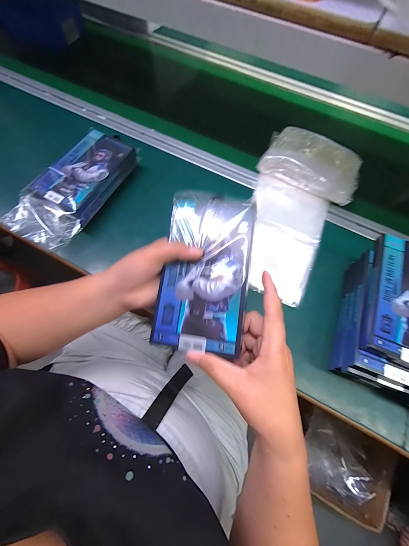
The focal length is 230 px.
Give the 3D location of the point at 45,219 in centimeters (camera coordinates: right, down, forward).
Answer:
(-26.1, -8.8, 37.9)

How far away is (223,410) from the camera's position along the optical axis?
42.9 cm

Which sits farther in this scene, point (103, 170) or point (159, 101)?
point (159, 101)

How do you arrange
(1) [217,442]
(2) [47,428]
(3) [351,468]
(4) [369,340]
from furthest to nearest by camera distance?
(3) [351,468], (1) [217,442], (4) [369,340], (2) [47,428]

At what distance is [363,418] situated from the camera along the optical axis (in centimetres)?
30.3

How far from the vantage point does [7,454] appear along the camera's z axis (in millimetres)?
156

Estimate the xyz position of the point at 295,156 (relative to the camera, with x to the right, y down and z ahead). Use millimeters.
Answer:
(163, -209, 413)

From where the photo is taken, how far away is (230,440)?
1.279 feet

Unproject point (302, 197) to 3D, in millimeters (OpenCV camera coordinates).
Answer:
(180, -138, 422)

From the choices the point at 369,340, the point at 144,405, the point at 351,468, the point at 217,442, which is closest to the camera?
the point at 369,340

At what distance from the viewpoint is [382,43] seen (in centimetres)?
24.5

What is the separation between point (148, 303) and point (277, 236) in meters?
0.242

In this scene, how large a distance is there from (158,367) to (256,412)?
0.939ft

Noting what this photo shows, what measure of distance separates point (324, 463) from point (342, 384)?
0.513 m

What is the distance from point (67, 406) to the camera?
0.678 ft

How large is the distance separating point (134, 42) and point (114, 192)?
2.754ft

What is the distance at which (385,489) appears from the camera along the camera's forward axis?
58.6cm

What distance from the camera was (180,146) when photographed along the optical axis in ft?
1.700

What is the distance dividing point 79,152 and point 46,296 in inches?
10.75

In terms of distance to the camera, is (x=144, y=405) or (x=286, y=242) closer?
(x=144, y=405)

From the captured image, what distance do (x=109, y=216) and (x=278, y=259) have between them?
306mm

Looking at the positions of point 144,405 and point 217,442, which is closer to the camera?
point 144,405

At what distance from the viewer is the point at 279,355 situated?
206 millimetres
